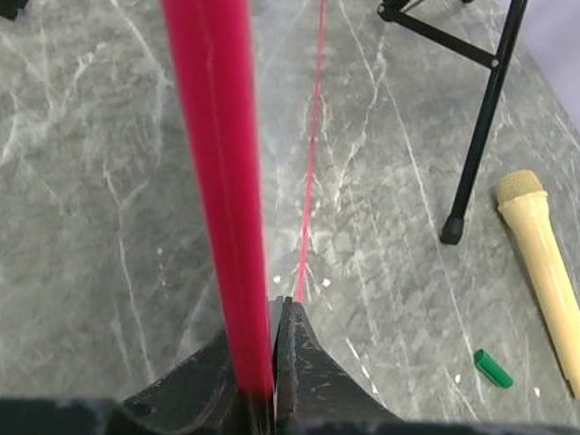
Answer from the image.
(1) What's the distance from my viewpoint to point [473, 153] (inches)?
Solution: 18.4 inches from the camera.
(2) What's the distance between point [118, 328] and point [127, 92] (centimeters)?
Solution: Estimated: 16.6 centimeters.
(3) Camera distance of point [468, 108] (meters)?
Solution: Maybe 0.626 meters.
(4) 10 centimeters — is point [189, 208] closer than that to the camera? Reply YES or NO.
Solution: NO
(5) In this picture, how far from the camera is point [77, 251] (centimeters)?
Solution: Around 30.0 centimeters.
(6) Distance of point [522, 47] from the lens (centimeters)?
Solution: 80.0 centimeters or so.
